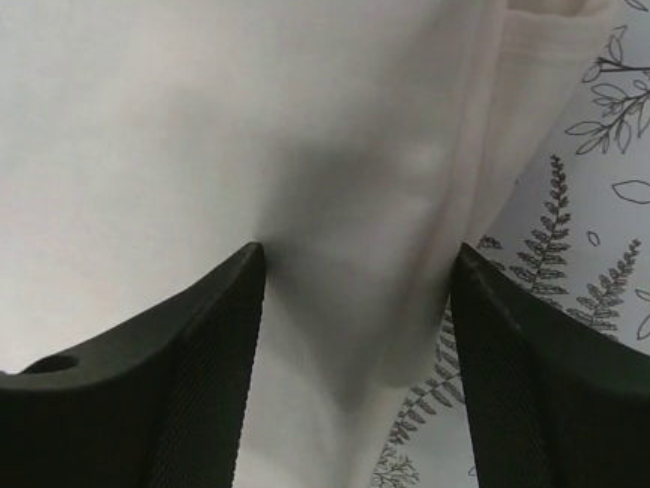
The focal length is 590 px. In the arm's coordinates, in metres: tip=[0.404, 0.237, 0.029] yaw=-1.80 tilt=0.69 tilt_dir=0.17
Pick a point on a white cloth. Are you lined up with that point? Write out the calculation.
White cloth: at (177, 38)
Going straight down, the gripper lands at: (355, 256)
Gap right in the picture ≈ -0.046 m
Gap up in the picture ≈ 0.053 m
Picture right, in the arm's axes = (cos(yaw), sin(yaw)) = (cos(-1.80), sin(-1.80)) = (-0.227, -0.974)
Picture up, in the arm's axes = (-sin(yaw), cos(yaw)) = (0.974, -0.227)
Move = gap right × picture right + gap up × picture up = -0.046 × (-0.227, -0.974) + 0.053 × (0.974, -0.227) = (0.062, 0.033) m
New position = tip + move = (0.404, 0.237) + (0.062, 0.033) = (0.466, 0.270) m
Length of the move = √(0.062² + 0.033²) = 0.070 m
Lined up (within 0.02 m)? 0.070 ≥ 0.02, so no
